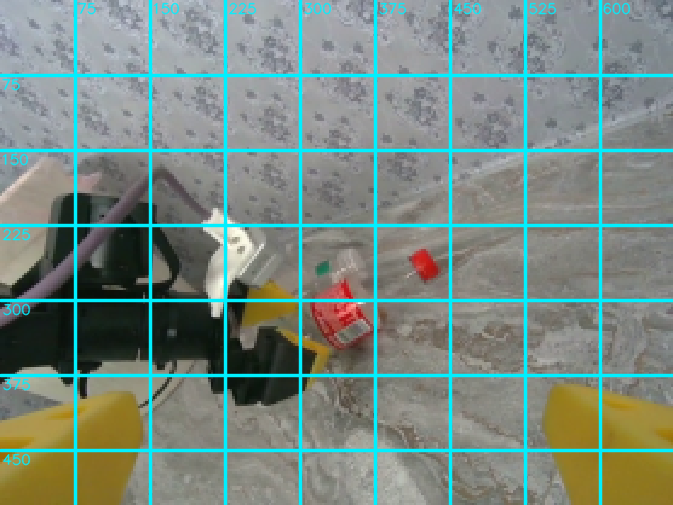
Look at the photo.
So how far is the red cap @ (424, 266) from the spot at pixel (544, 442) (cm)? Around 17.1 centimeters.
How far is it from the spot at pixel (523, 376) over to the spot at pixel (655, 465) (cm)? Around 27.7 centimeters.
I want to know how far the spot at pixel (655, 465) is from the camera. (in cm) Around 6.2 centimeters.
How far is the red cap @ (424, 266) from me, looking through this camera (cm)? Around 38.9 centimeters.
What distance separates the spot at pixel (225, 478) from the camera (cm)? Around 42.0 centimeters.
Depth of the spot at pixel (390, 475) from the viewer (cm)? Around 32.5 centimeters.
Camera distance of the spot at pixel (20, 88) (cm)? Around 54.9 centimeters.
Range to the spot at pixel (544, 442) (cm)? Around 27.9 centimeters.
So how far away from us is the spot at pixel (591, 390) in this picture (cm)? Around 8.5 centimeters.
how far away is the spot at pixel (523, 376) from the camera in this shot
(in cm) Around 31.5 centimeters.
